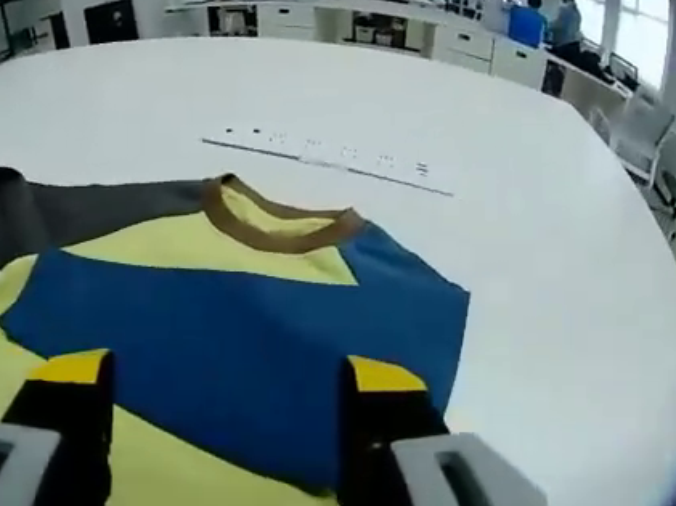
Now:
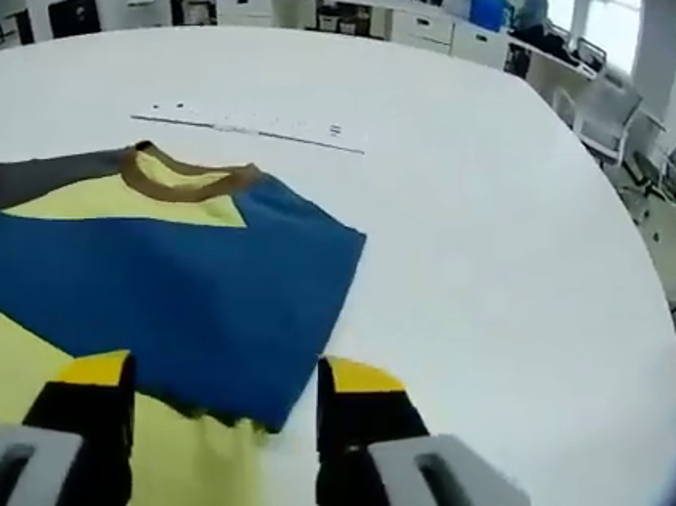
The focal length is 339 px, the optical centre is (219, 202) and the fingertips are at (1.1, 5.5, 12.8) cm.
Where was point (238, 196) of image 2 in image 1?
[344, 248]
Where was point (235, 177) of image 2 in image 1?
[338, 225]
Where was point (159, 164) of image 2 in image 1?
[250, 204]
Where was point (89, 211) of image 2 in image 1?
[174, 258]
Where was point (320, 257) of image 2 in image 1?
[428, 319]
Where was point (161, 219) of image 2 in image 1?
[264, 274]
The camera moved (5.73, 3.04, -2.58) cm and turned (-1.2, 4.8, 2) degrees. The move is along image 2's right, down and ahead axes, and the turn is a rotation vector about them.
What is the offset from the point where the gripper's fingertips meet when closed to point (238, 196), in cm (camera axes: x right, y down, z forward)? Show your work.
In image 1: (344, 248)
Lens distortion: too large to triangulate
Estimated depth ≈ 27.2 cm
Right of the camera = (x - centre x) · depth / focal length = (238 - 219) · 27.2 / 339 = 1.5 cm
Down from the camera = (y - centre y) · depth / focal length = (196 - 202) · 27.2 / 339 = -0.5 cm
From the fingertips = (right, down, depth) - fingertips = (1.5, -0.5, 27.2) - (1.1, 5.5, 12.8) = (0.4, -6.0, 14.4) cm
If I closed now, would that point be between the fingertips? no
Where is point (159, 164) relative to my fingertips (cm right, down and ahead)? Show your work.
In image 1: (250, 204)
Lens distortion: small
With the camera's turn undone = (250, 204) rotated by (1.2, -4.8, -2) degrees = (221, 196)
Disparity in x = 221 - 159 = 62 px
Pixels from centre = 221 - 219 = 2 px
Depth = (focal length · move right - pixels from centre · move ahead) / disparity = (339 · 5.73 - 2 · (-2.58)) / 62 = (1942.47 - (-5.16)) / 62 = 1947.63 / 62 = 31.4 cm
Right of the camera = (x - centre x) · depth / focal length = (159 - 219) · 31.4 / 339 = -5.6 cm
Down from the camera = (y - centre y) · depth / focal length = (164 - 202) · 31.4 / 339 = -3.5 cm
From the fingertips = (right, down, depth) - fingertips = (-5.6, -3.5, 31.4) - (1.1, 5.5, 12.8) = (-6.7, -9.0, 18.6) cm
If I closed now, would that point be between the fingertips? no
